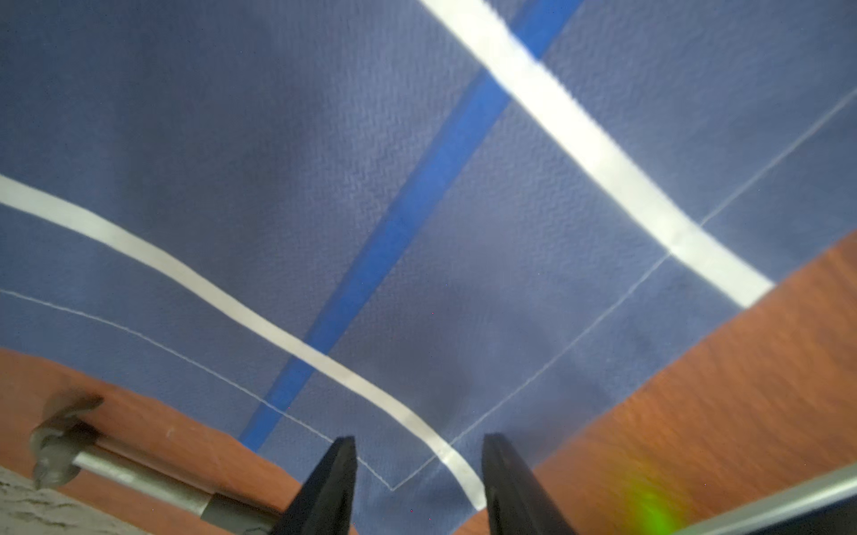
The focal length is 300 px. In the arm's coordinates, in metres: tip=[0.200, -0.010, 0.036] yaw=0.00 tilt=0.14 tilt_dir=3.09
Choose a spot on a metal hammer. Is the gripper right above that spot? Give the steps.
Metal hammer: at (116, 463)
Going straight down, the gripper lands at: (432, 382)
Error right in the image ≈ -0.163 m
Error up in the image ≈ -0.064 m
Image right, in the arm's axes = (cos(yaw), sin(yaw)) = (cos(0.00), sin(0.00)) = (1.000, 0.000)
Image up, in the arm's axes = (-sin(yaw), cos(yaw)) = (0.000, 1.000)
Move = error right × image right + error up × image up = -0.163 × (1.000, 0.000) + (-0.064) × (0.000, 1.000) = (-0.163, -0.064) m
New position = tip + move = (0.200, -0.010) + (-0.163, -0.064) = (0.037, -0.074) m
Distance to move = √((-0.163)² + (-0.064)²) = 0.175 m
Lined up (within 0.02 m)? 0.175 ≥ 0.02, so no
